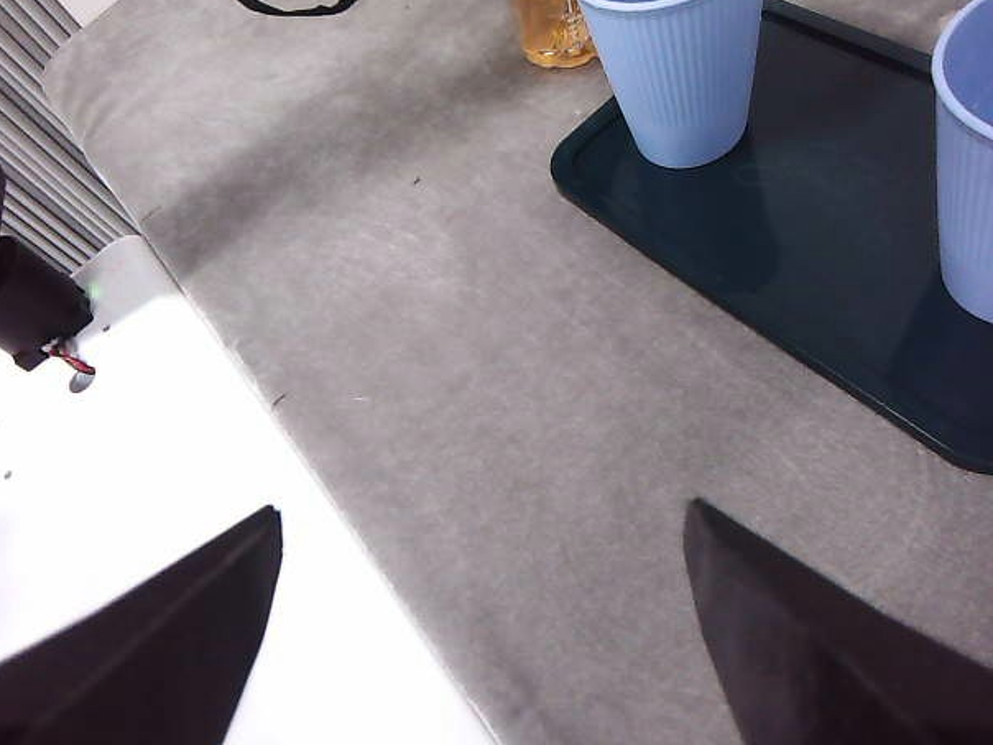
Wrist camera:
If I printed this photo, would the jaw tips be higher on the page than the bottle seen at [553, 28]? No.
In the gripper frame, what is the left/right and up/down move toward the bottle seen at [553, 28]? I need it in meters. To center the bottle seen at [553, 28] on the tool axis, the gripper moves 0.042 m to the right and 0.089 m up.
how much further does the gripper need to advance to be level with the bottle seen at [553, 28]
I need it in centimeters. About 35.8 cm along the axis.
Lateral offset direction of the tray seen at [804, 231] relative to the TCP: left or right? Right, no doubt.
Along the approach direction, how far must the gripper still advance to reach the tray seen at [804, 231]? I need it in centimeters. The tray seen at [804, 231]: 22.9 cm.
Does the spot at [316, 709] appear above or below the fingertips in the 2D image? In the 2D image, the spot at [316, 709] is below the fingertips.
